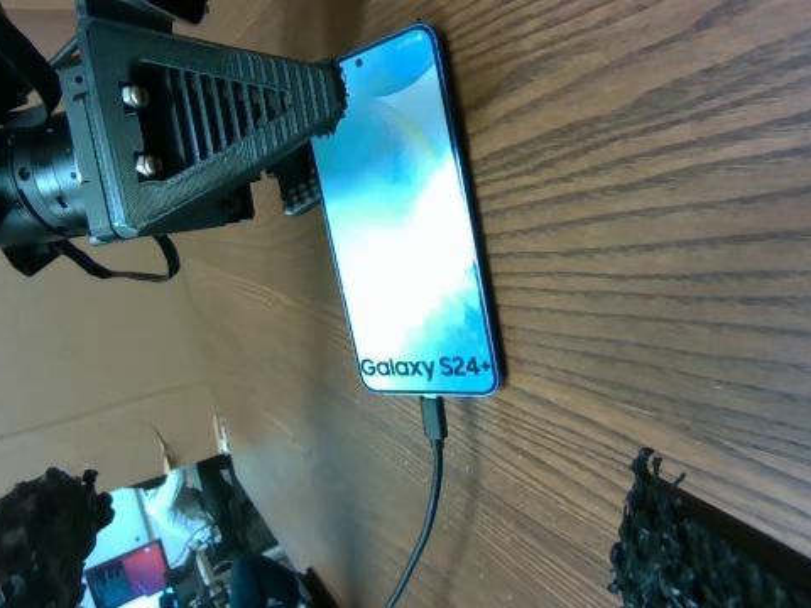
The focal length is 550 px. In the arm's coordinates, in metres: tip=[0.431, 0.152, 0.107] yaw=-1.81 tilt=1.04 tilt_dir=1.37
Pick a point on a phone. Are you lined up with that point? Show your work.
Phone: pixel (389, 159)
Where the gripper would land, going straight down: (736, 334)
Gap right in the image: about -0.149 m
Gap up in the image: about 0.020 m
Image right, in the arm's axes = (cos(yaw), sin(yaw)) = (cos(-1.81), sin(-1.81)) = (-0.237, -0.972)
Image up, in the arm's axes = (-sin(yaw), cos(yaw)) = (0.972, -0.237)
Move = gap right * image right + gap up * image up = -0.149 * (-0.237, -0.972) + 0.020 * (0.972, -0.237) = (0.055, 0.140) m
Goal = tip + move = (0.431, 0.152) + (0.055, 0.140) = (0.486, 0.292) m
Length of the move = sqrt(0.055^2 + 0.140^2) = 0.150 m
Lined up (within 0.02 m)? 0.150 >= 0.02, so no
